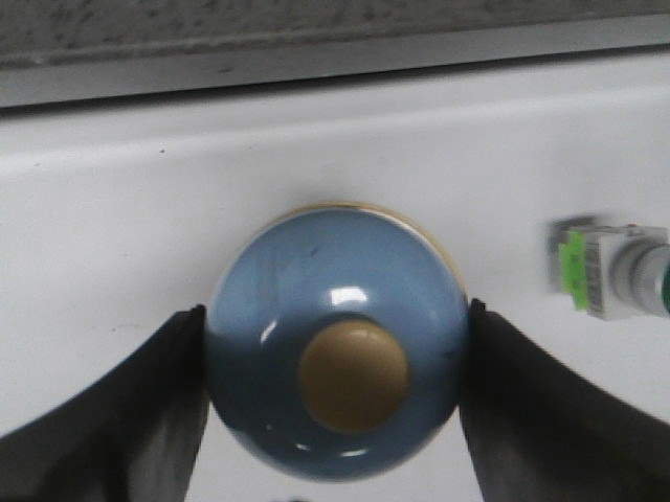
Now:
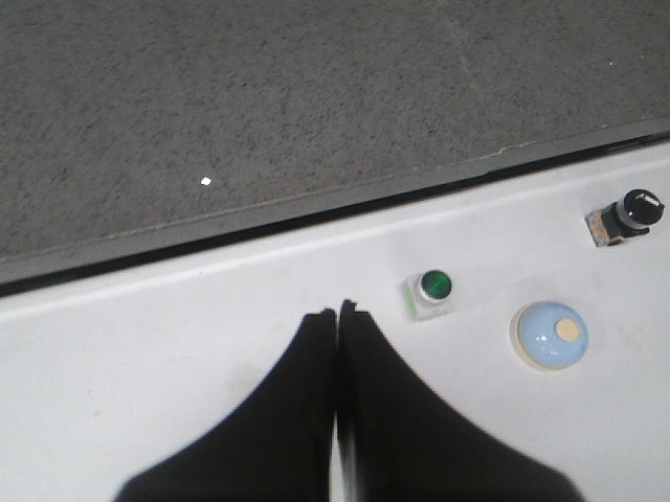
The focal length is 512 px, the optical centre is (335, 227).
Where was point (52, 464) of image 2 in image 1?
out of view
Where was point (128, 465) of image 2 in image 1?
out of view
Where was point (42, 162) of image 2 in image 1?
out of view
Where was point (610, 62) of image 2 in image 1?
out of view
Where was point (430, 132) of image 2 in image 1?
out of view
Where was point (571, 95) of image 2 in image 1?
out of view
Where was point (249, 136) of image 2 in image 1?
out of view
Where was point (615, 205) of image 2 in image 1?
out of view
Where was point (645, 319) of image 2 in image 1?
out of view
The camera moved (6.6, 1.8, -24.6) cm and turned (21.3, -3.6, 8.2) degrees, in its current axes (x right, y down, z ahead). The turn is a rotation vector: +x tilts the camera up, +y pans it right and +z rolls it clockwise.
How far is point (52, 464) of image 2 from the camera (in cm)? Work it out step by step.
In image 1: out of view, so can't triangulate
Depth by eye ≈ 40.7 cm
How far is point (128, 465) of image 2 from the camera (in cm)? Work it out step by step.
In image 1: out of view, so can't triangulate
Depth by eye ≈ 41.1 cm
